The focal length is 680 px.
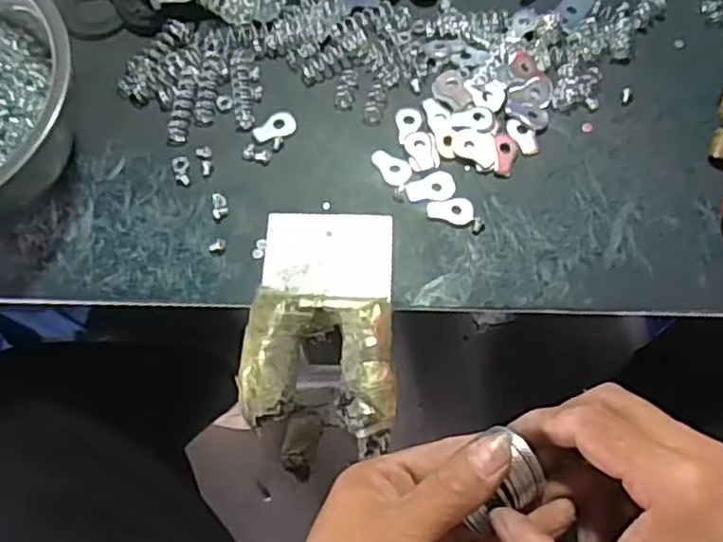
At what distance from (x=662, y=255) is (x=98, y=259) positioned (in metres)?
0.336

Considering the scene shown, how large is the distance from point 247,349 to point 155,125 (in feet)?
0.574

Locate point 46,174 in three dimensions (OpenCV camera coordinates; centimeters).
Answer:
(-18.5, -5.7, 41.2)

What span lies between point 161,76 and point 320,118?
106 millimetres

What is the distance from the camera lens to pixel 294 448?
475mm

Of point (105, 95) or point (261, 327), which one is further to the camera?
point (105, 95)

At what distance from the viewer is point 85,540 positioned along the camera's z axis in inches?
17.22

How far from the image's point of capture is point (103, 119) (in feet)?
1.456

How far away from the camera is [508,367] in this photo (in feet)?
3.180

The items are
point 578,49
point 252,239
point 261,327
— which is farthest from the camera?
point 578,49

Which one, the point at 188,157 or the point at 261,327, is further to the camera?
the point at 188,157

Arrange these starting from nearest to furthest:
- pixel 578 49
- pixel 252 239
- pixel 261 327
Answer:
pixel 261 327 → pixel 252 239 → pixel 578 49

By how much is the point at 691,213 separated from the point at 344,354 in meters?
0.235

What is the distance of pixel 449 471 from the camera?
0.861ft

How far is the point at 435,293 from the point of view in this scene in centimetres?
39.4

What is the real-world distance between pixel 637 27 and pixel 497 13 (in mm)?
98

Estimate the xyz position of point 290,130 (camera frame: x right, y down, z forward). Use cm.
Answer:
(-4.5, -9.0, 43.8)

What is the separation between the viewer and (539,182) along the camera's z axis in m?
0.418

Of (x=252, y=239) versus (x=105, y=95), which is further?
(x=105, y=95)

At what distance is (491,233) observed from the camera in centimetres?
40.7

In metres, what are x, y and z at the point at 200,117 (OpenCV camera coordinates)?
(-0.102, -0.098, 0.440)

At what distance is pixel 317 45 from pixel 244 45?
0.160ft

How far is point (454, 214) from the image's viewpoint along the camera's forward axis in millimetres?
411
